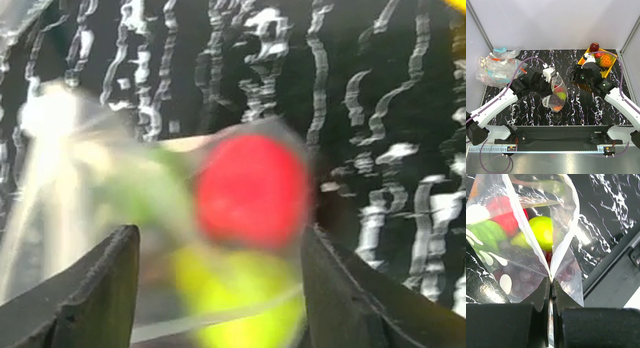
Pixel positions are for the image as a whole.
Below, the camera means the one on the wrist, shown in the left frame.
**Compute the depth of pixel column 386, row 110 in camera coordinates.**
38.3 cm

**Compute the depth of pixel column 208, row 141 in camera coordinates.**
43.6 cm

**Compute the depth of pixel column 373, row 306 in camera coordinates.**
9.0 cm

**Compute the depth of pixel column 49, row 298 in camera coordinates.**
9.4 cm

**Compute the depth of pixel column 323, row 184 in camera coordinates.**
39.6 cm

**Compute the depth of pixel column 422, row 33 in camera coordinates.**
37.9 cm

